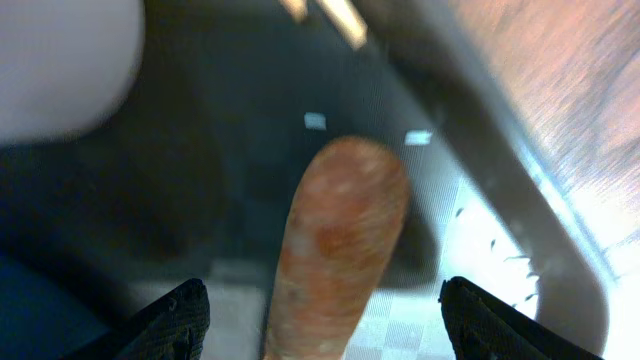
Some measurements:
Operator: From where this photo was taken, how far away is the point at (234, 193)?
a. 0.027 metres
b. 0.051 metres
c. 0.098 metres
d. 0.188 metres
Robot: c.
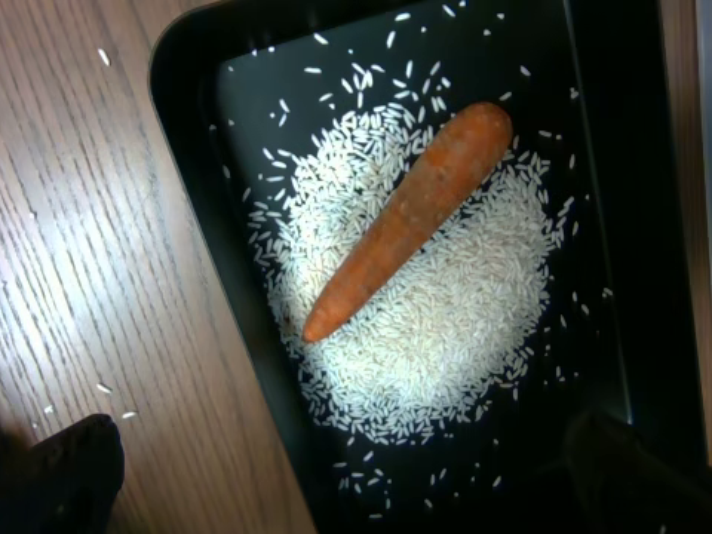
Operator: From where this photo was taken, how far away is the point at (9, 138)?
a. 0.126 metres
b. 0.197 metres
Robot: b.
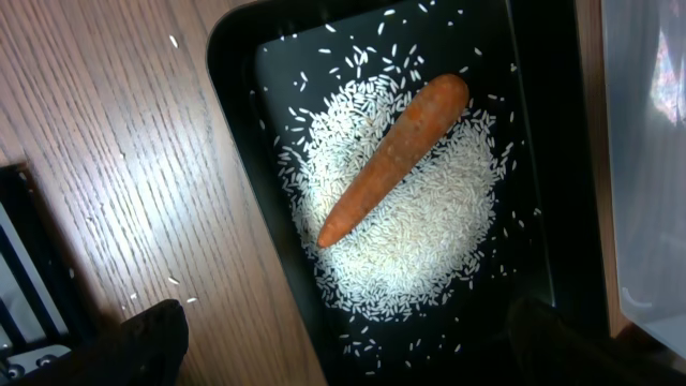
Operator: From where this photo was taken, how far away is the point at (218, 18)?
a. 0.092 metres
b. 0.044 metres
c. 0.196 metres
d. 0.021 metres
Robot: c.
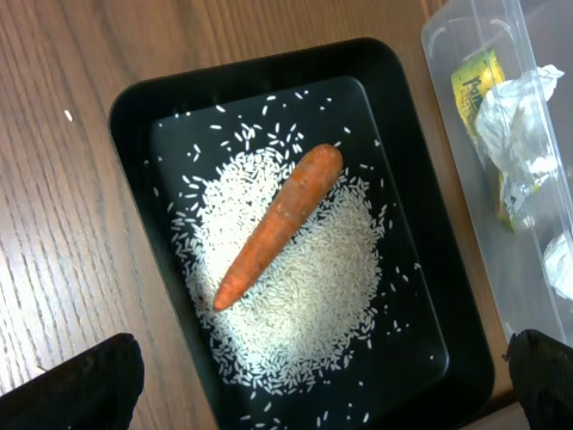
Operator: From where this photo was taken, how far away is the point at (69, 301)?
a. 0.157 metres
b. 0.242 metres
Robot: b.
